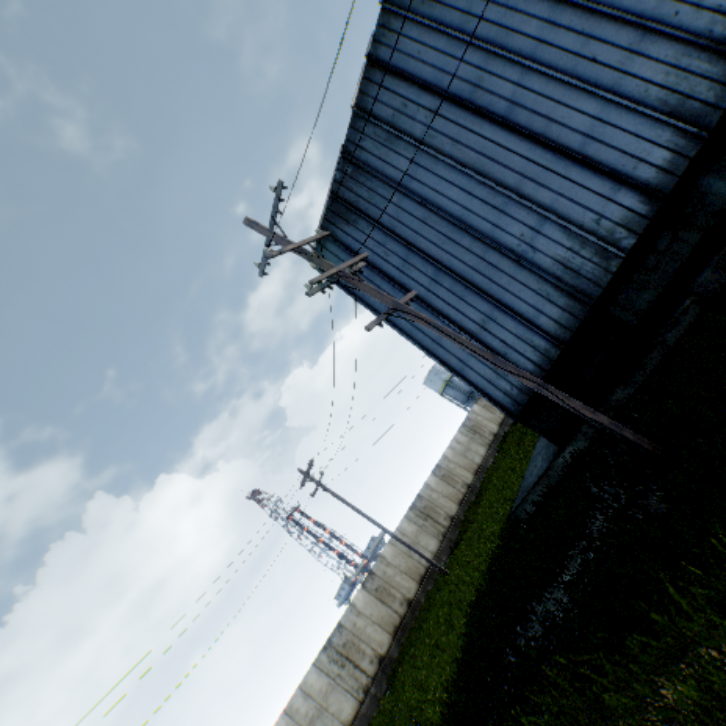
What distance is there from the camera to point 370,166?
16.4 metres

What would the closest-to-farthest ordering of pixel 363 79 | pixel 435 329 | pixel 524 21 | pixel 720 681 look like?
1. pixel 720 681
2. pixel 435 329
3. pixel 524 21
4. pixel 363 79

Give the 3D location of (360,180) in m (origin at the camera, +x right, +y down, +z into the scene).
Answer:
(-0.07, -6.18, 16.82)

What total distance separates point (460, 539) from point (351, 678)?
10531 mm

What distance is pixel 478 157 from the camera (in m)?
14.0

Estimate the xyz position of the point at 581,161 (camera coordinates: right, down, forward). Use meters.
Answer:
(5.36, -4.95, 12.22)

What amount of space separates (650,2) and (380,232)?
8972 millimetres

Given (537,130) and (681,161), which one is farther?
(537,130)

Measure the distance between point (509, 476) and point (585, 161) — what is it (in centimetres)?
1774

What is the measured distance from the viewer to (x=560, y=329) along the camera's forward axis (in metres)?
13.9

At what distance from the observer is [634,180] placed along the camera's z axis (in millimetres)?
11717

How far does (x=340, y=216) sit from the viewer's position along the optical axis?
58.6ft

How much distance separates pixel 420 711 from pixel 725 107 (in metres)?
16.5

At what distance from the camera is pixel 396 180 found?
52.2 ft

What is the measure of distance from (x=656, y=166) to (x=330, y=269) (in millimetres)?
7856

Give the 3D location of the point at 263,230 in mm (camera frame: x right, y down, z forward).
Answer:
(-2171, -2920, 10939)

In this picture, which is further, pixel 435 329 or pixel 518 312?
pixel 518 312

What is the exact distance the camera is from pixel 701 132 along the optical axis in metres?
10.6

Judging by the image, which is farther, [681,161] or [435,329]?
[681,161]

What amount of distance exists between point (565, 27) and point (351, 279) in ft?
26.5

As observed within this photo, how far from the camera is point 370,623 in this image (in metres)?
27.0

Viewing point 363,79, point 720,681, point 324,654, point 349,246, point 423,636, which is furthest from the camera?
point 324,654

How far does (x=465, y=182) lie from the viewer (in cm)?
1443
